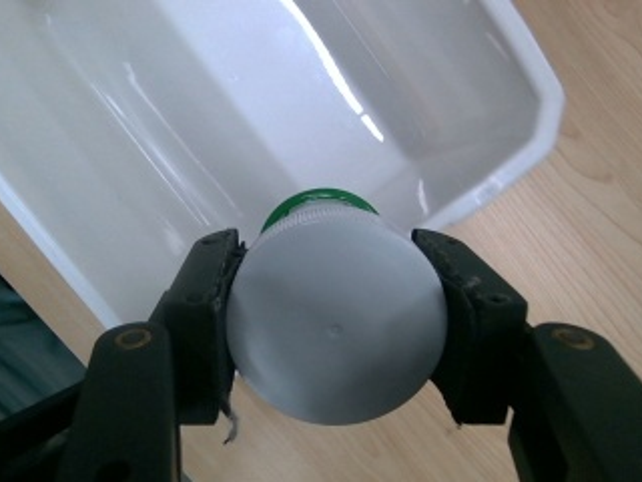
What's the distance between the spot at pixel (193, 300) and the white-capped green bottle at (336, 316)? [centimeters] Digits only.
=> 2.5
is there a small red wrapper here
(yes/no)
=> No.
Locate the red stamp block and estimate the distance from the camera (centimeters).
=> Red stamp block not visible.
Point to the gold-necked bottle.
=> Can't see any gold-necked bottle.
